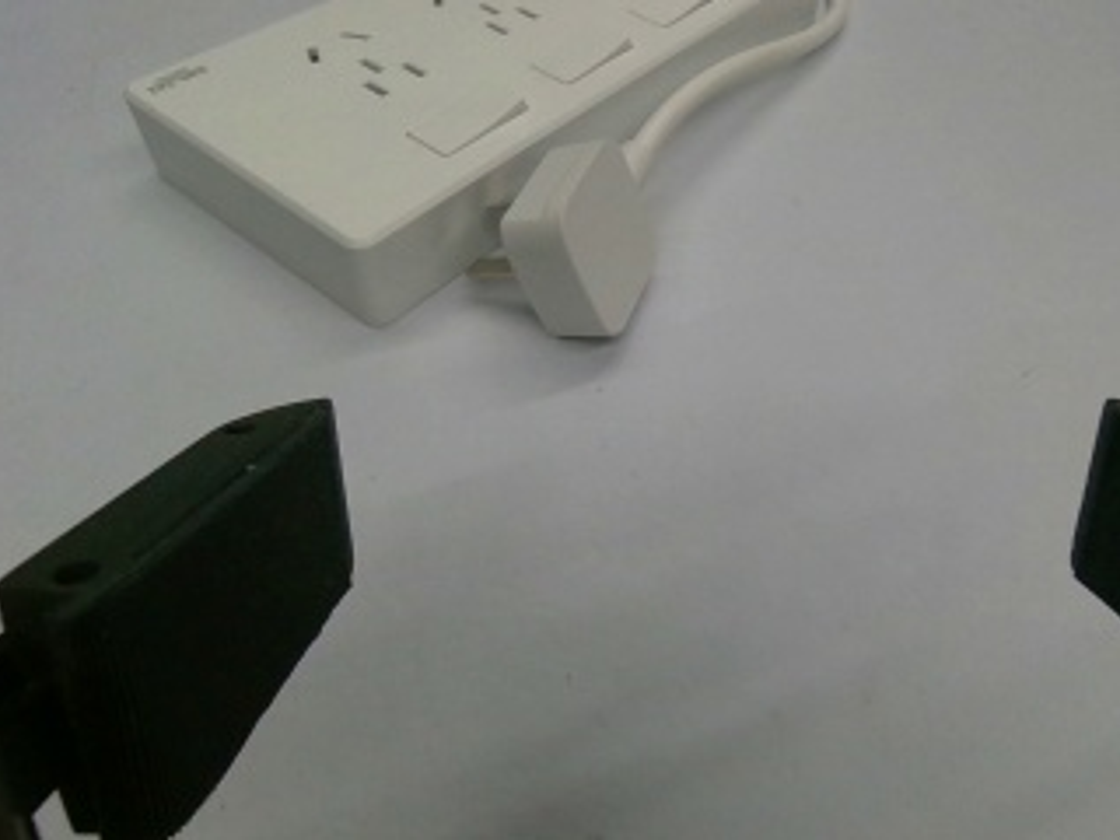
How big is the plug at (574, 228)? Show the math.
Real span ≈ 4.4 cm
Endpoints: (551, 150), (607, 334)
Apparent span = √((607 - 551)² + (334 - 150)²) = 192 px
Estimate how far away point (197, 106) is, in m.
0.18
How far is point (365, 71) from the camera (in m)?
0.20
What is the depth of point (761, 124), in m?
0.24
